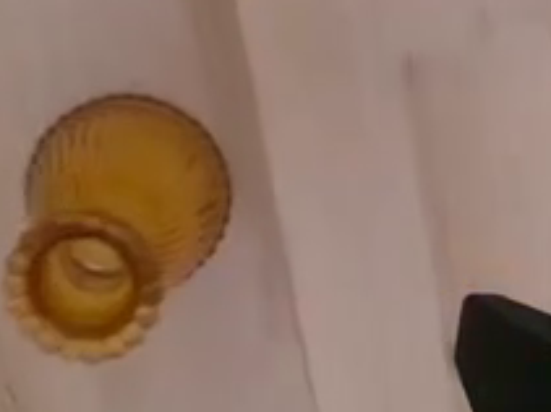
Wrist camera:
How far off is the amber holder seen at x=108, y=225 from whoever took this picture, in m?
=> 0.199 metres
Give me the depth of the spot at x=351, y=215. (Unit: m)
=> 0.290 metres
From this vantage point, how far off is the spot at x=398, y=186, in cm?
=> 28.8 centimetres
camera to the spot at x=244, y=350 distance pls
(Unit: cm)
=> 30.2 centimetres
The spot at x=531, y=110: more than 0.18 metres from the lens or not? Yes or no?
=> yes
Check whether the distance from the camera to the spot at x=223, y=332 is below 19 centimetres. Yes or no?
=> no
